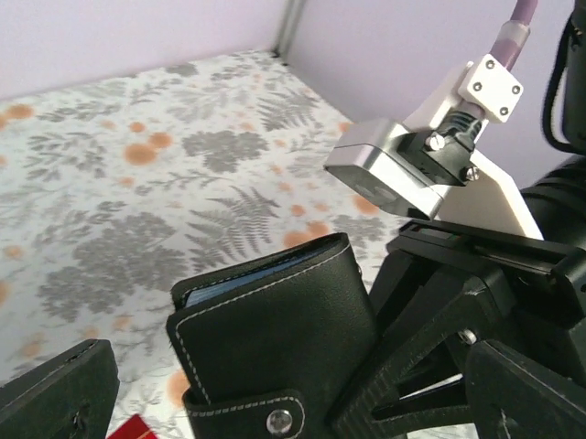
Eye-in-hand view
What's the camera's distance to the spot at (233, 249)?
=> About 47.0 centimetres
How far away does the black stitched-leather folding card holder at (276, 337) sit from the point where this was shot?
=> About 14.9 centimetres
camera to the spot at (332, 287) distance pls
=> About 15.1 centimetres
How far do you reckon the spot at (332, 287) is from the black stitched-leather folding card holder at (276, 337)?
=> About 2.8 centimetres
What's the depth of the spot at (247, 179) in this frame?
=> About 54.9 centimetres
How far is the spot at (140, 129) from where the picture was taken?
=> About 54.5 centimetres
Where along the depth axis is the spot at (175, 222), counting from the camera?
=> About 46.6 centimetres
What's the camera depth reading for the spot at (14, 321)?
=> About 34.5 centimetres
